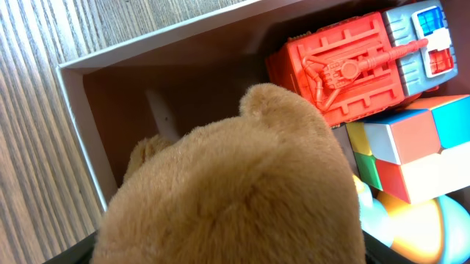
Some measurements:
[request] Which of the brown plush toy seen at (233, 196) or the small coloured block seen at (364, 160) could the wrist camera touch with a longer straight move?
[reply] the small coloured block
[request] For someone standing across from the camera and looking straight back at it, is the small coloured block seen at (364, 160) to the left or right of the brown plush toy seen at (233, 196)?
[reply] left
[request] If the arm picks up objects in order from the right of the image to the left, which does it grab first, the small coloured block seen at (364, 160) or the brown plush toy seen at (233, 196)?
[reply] the small coloured block
